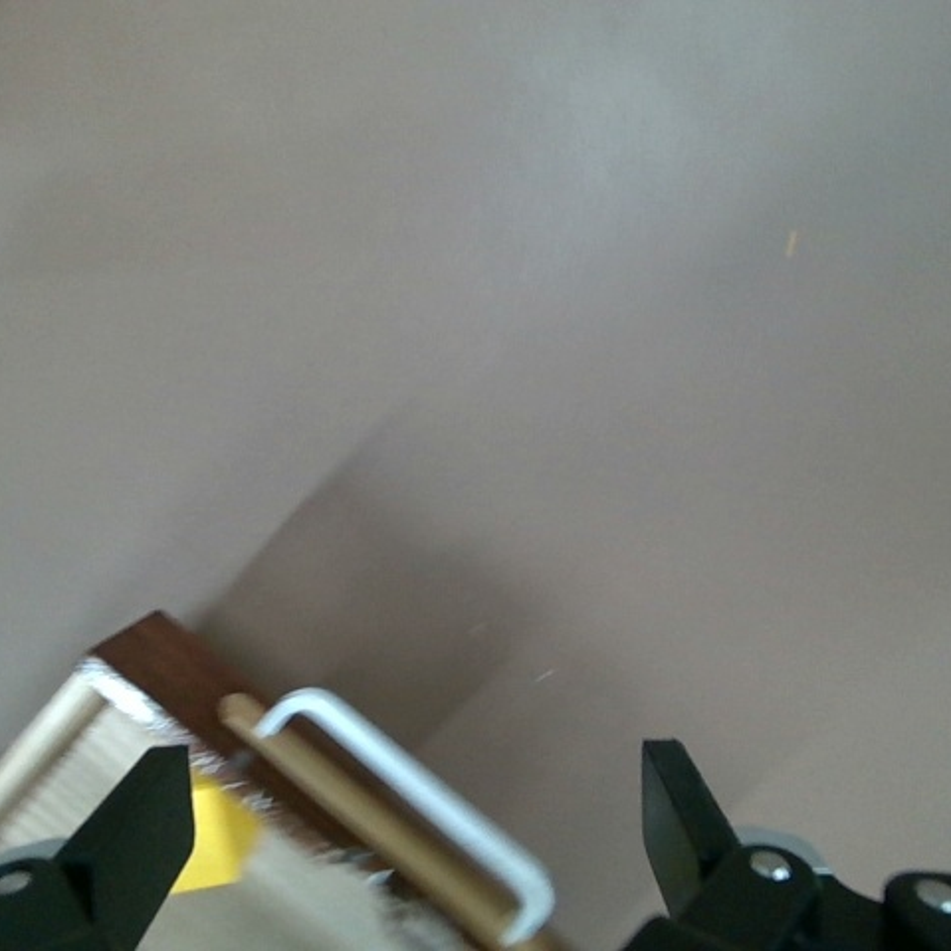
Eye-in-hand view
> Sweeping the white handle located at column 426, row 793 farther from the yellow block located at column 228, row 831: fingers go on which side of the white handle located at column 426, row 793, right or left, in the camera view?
left
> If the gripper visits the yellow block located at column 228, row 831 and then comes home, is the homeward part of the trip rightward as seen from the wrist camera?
yes
